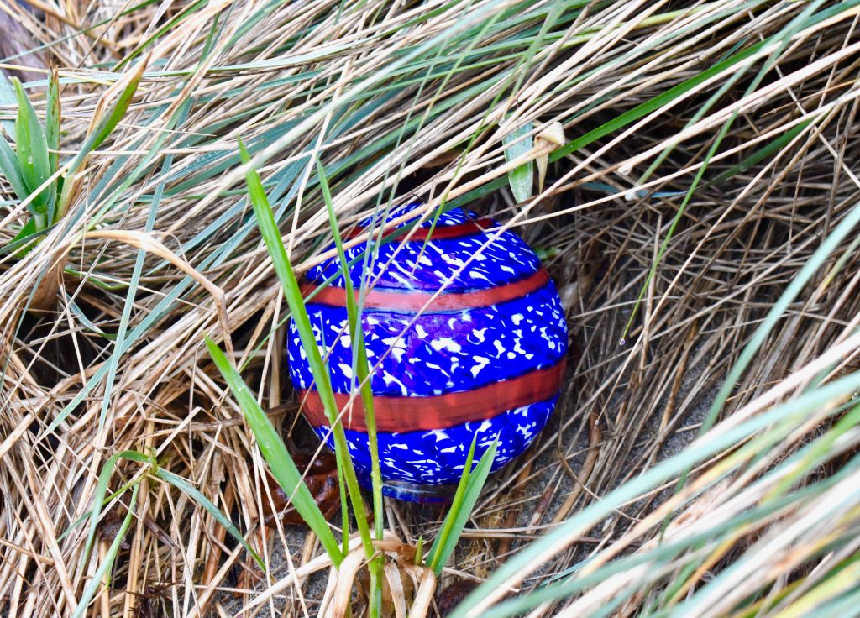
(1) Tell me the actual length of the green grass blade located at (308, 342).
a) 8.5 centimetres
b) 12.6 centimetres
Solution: b)
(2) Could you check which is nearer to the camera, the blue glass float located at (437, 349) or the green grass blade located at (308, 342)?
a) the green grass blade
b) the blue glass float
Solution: a)
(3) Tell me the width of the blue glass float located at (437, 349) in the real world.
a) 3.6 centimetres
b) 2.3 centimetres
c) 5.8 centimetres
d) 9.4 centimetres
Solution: d)
